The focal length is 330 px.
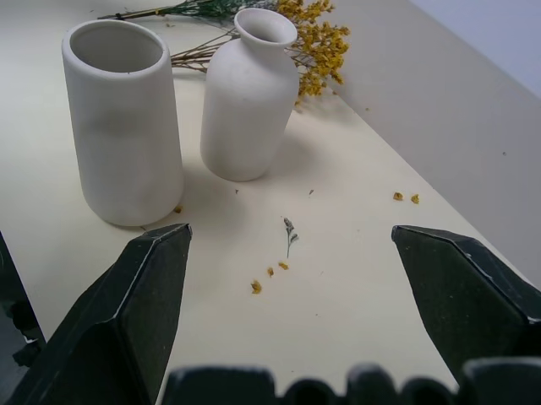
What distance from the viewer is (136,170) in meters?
0.23

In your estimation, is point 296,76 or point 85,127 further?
point 296,76

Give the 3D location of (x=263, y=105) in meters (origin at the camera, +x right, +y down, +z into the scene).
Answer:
(-0.003, -0.077, 0.264)

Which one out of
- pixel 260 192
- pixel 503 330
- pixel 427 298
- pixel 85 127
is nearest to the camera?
pixel 503 330

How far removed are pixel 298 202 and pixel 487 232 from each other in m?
0.24

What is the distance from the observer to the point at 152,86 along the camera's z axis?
191 mm

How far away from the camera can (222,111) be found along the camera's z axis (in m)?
0.27

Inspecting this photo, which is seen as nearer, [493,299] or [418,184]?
[493,299]

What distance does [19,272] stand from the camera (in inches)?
9.22

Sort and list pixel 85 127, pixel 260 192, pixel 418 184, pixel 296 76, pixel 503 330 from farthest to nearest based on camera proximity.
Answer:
pixel 418 184
pixel 260 192
pixel 296 76
pixel 85 127
pixel 503 330

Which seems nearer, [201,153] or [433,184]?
[201,153]

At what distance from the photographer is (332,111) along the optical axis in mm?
447

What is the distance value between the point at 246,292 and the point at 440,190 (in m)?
0.29

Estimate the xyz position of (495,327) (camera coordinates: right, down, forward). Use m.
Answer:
(0.043, 0.024, 0.063)

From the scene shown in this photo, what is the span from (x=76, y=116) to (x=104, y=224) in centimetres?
10.2

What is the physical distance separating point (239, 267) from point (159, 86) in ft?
0.51

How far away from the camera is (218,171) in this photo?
324 millimetres

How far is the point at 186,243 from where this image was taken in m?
0.10

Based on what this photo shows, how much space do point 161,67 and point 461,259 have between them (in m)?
0.18

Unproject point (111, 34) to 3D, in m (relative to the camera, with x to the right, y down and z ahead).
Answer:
(-0.097, -0.105, 0.205)

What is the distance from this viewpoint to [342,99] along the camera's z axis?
0.47 m

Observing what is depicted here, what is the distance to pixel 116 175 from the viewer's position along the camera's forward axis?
22.9cm

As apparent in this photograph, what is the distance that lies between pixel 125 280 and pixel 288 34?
0.787ft
